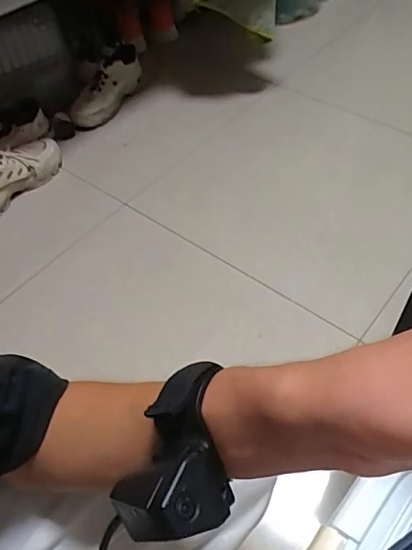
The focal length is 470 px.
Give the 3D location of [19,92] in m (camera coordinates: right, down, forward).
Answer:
(-0.456, -0.445, 1.211)

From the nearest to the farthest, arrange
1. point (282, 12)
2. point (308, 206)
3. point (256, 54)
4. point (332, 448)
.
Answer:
point (332, 448) < point (308, 206) < point (256, 54) < point (282, 12)

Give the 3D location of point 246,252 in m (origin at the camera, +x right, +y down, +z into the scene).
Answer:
(0.092, -0.049, 1.056)

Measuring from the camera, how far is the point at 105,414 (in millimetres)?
300

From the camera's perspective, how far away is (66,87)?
4.202 ft

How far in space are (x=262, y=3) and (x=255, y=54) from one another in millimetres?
220

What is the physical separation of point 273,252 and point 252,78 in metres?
0.62

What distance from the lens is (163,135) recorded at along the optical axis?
1264 mm

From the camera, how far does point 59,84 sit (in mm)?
1268

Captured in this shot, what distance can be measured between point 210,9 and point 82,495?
1187 millimetres

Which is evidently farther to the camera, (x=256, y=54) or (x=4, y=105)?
(x=256, y=54)

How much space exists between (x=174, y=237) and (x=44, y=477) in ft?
2.44

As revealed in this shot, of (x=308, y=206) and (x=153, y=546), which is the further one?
(x=308, y=206)

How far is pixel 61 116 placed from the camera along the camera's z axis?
1.27 meters

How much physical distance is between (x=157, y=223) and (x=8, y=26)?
1.823ft

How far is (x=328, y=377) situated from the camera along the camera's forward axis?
187 mm

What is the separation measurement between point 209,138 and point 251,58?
0.959 ft

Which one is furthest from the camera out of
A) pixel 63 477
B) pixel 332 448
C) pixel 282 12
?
pixel 282 12

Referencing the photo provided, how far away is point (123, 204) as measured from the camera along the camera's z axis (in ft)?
3.64

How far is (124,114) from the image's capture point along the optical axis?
1274mm

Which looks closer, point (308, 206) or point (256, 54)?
point (308, 206)

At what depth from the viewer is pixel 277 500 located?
618 mm

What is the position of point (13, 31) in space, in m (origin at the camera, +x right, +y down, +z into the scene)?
(-0.435, -0.551, 1.130)
